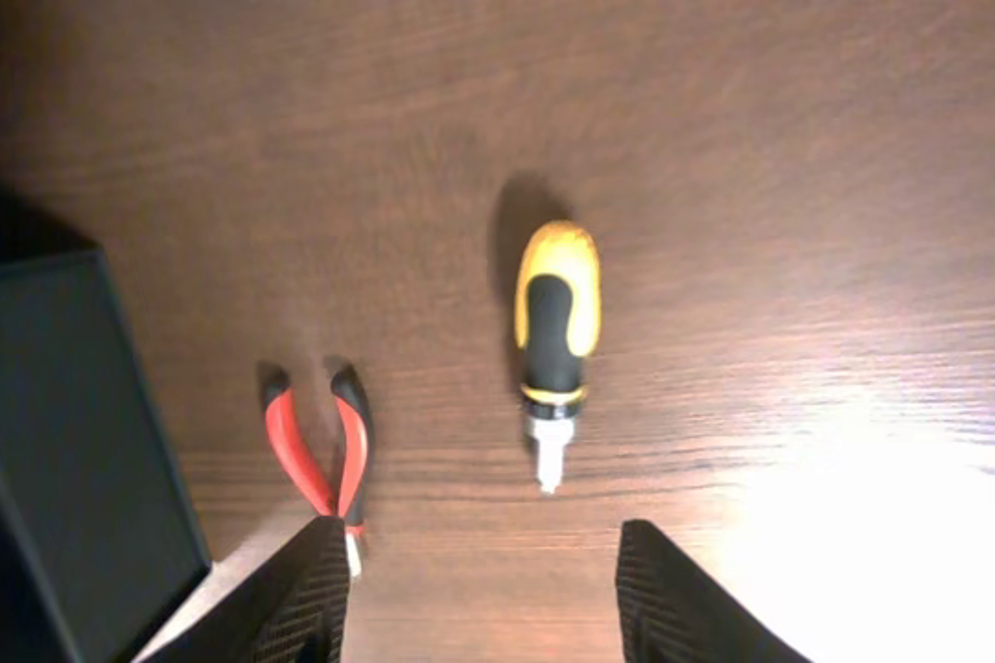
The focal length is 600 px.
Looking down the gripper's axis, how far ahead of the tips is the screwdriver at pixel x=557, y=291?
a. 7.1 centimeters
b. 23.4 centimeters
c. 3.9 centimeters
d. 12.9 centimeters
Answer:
d.
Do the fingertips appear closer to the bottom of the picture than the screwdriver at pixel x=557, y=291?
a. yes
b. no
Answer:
a.
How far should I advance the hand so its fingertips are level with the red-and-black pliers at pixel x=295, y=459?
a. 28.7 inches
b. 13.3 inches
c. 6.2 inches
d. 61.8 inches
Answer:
c.
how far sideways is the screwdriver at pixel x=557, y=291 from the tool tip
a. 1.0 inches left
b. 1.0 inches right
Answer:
b.
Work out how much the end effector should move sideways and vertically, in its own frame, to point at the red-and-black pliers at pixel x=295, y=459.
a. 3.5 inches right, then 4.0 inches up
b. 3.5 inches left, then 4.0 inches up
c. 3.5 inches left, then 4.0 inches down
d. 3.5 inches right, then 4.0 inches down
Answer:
c.
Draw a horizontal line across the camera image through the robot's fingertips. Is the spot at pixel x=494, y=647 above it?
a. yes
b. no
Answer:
b.
